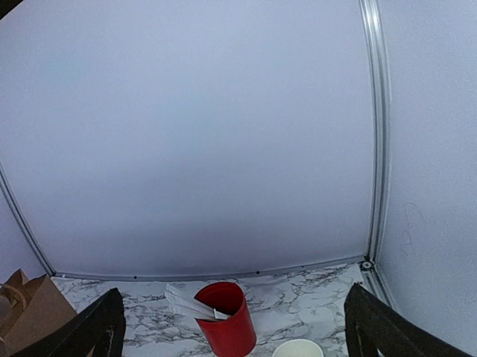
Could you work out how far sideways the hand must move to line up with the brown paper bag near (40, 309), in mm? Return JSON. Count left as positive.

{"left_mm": 315}

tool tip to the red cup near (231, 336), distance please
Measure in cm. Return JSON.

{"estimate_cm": 41.5}

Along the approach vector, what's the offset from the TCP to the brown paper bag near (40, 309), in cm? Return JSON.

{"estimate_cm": 11.6}

